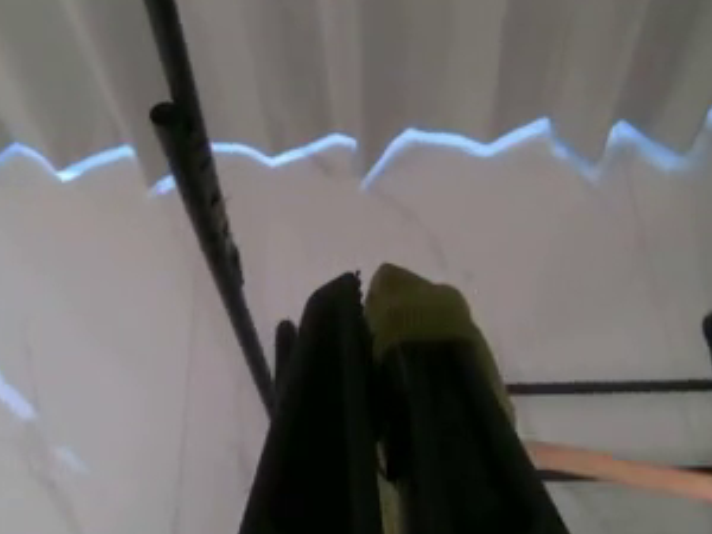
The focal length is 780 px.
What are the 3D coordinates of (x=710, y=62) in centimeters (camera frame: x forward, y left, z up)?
(131.9, -57.4, 32.9)

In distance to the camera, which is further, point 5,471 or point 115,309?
point 115,309

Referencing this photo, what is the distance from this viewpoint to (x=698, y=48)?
1312 mm

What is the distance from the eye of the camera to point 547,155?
1512mm

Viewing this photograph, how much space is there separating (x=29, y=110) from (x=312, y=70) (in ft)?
1.72

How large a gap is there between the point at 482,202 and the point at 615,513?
594 mm

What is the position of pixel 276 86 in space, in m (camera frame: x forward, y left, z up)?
(1.387, 0.143, 0.316)

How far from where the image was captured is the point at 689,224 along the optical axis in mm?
1426

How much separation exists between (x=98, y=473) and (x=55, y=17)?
2.432 feet

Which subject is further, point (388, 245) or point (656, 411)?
point (388, 245)

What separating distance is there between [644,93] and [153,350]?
964 millimetres

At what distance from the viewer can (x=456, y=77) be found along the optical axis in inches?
54.99

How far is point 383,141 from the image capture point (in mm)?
1470

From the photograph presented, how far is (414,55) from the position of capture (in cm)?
135.2

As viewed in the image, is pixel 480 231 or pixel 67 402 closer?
pixel 67 402

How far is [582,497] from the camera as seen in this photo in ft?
3.81

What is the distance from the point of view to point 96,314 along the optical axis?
4.416 ft

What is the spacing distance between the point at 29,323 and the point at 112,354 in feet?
0.57

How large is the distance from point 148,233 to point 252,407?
0.41 meters

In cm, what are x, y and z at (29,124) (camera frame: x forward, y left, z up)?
(143.5, 61.5, 26.7)

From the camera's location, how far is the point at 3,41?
127.6 centimetres
